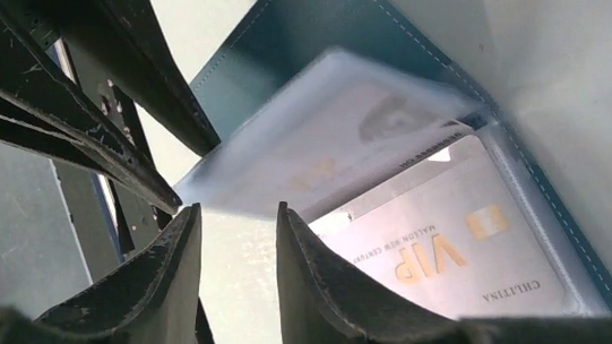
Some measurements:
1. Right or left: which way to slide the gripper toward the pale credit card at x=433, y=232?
right
